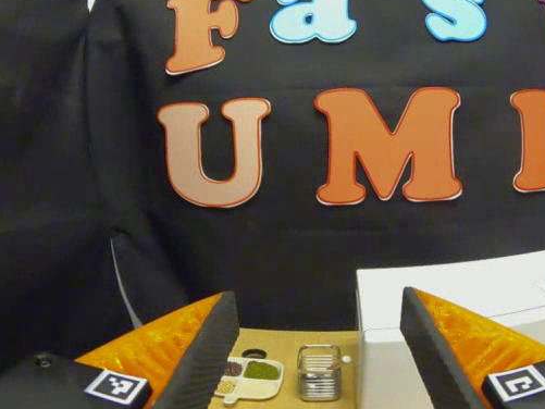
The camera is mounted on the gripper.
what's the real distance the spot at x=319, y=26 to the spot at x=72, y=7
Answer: Roughly 817 mm.
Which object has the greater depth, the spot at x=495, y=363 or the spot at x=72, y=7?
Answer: The spot at x=72, y=7 lies farther out.
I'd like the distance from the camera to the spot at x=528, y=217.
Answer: Close to 734 mm.
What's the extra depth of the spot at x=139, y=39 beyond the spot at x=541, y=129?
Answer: 202 mm.
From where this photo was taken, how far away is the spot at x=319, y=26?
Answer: Estimated at 789 mm.
